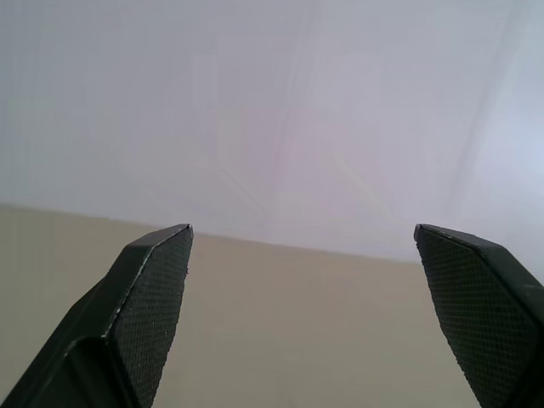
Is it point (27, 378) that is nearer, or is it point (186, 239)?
point (27, 378)

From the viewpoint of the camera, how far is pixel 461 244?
7.9cm

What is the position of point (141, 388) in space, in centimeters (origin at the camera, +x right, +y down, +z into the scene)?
(-2.6, 3.7, 6.7)

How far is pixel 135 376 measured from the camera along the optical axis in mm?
64

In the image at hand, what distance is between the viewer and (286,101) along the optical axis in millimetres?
552

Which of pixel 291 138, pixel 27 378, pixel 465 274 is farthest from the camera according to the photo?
pixel 291 138

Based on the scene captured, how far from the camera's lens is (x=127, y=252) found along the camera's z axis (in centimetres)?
7.4

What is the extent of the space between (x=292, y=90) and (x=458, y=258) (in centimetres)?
50.8

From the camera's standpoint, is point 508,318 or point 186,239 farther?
point 186,239

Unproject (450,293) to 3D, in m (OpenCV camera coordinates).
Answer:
(0.044, 0.022, 0.083)

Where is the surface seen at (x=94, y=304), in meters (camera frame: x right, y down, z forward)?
(-0.033, 0.018, 0.061)

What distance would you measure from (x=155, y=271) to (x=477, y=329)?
71 millimetres

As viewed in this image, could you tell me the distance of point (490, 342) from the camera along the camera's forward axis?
6.8 cm

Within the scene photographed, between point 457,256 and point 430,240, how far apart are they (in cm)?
1.5

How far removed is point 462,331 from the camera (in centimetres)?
7.8

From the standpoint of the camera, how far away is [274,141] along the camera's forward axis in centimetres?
57.1

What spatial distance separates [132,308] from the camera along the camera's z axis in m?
0.063

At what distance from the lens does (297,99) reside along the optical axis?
0.553 meters

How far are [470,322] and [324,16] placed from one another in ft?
1.790

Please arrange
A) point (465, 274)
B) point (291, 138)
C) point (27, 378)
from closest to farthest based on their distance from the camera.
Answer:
point (27, 378)
point (465, 274)
point (291, 138)

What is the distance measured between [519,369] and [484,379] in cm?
1.2
